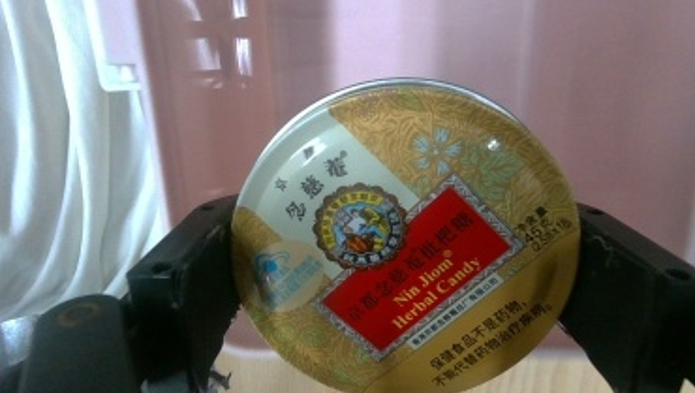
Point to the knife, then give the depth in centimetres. There isn't a knife in this view.
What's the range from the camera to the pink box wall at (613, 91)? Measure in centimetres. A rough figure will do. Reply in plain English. Looking through the camera, the pink box wall at (613, 91) is about 22 cm away.
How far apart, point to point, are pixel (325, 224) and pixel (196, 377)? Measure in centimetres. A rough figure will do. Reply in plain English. The actual distance between pixel (325, 224) and pixel (196, 377) is close to 4 cm.
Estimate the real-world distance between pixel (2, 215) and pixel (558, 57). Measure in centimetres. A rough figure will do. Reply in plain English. Between pixel (2, 215) and pixel (558, 57), the distance is 34 cm.
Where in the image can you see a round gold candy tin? (406, 235)
